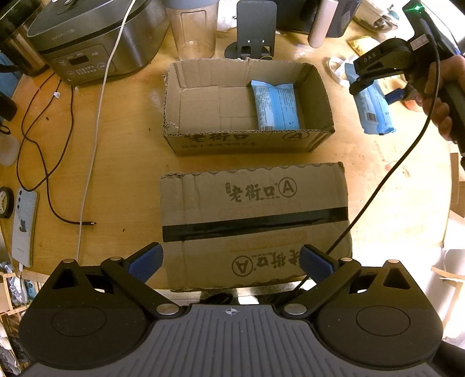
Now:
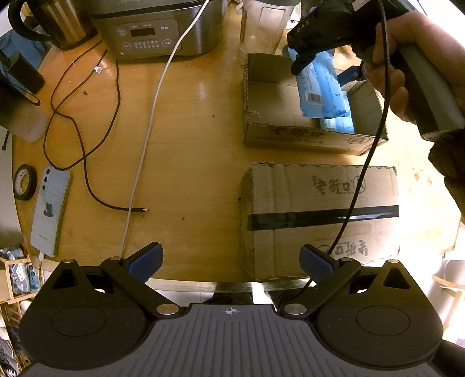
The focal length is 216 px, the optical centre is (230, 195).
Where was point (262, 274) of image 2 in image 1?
[175, 284]
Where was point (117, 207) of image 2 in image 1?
[71, 221]
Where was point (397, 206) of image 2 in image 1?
[345, 208]
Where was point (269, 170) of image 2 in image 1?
[177, 182]
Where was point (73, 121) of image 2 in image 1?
[37, 145]
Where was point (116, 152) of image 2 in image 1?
[70, 171]
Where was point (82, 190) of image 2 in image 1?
[46, 207]
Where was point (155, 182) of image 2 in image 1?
[100, 197]
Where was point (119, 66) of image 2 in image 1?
[73, 89]
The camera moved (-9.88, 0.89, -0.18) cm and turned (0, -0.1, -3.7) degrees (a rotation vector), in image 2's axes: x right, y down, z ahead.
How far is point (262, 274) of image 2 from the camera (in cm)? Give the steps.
Match in image 1: (175, 284)
Lens distortion: too large to triangulate
Estimated depth ≈ 21.6 cm
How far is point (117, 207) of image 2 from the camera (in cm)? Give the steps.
Match in image 1: (71, 221)
Lens distortion: too large to triangulate
Estimated depth ≈ 29.5 cm
